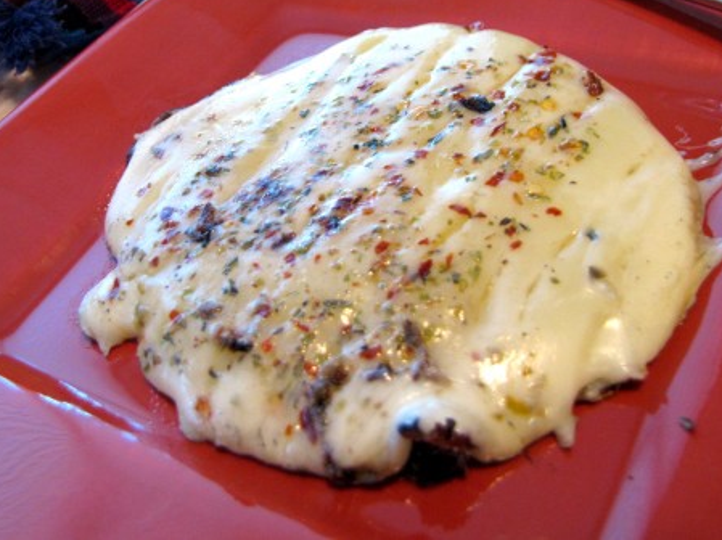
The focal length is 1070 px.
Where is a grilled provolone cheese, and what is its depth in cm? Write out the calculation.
Position in the image: (399, 251)
Edge pixels: (86, 299), (698, 208)
Apparent span = sqrt((698 - 86)^2 + (299 - 208)^2) = 619 px
Actual span ≈ 12.5 cm
Depth = focal length * actual span / apparent span = 1070 * 12.5 / 619 = 21.6 cm
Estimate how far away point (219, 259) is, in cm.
22.8
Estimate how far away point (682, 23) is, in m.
0.25
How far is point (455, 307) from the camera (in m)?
0.20
